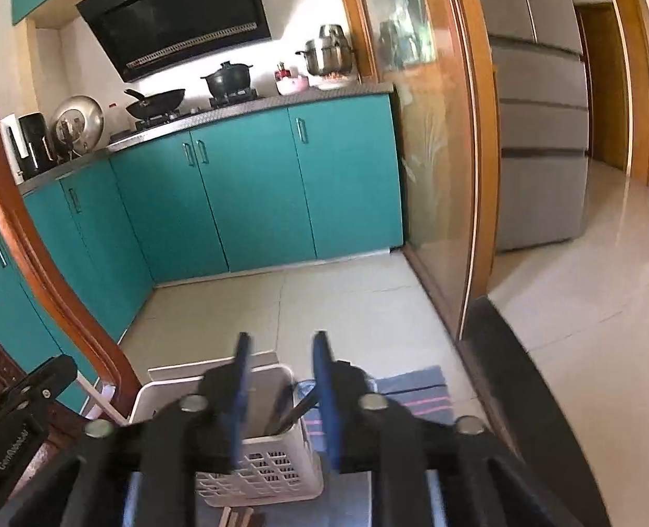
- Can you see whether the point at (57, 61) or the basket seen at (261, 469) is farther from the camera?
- The point at (57, 61) is deeper.
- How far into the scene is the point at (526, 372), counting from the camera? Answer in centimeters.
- It's roughly 82.9 centimeters from the lens.
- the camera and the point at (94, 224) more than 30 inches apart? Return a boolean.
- True
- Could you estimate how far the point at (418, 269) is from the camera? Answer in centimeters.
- The point at (418, 269) sits about 135.7 centimeters away.
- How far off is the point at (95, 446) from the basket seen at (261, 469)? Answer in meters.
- I get 0.213 meters.
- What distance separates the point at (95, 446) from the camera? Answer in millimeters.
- The camera is 51 millimeters from the point at (95, 446).
